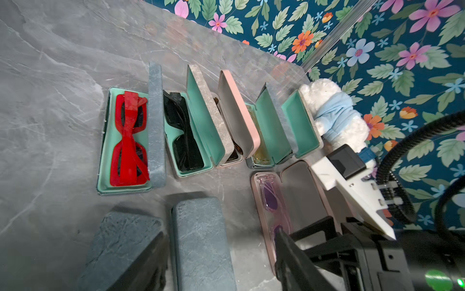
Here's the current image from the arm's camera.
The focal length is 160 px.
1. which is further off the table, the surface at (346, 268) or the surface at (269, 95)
the surface at (346, 268)
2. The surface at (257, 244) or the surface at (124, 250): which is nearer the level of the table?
the surface at (257, 244)
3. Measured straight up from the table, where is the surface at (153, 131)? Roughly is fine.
8 centimetres
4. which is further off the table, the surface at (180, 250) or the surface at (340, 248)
the surface at (340, 248)
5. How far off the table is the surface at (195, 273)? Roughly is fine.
3 centimetres
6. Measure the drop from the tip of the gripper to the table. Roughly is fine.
16 centimetres
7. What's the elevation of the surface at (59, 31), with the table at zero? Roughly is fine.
0 centimetres
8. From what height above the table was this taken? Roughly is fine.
26 centimetres
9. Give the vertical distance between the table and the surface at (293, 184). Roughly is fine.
4 centimetres
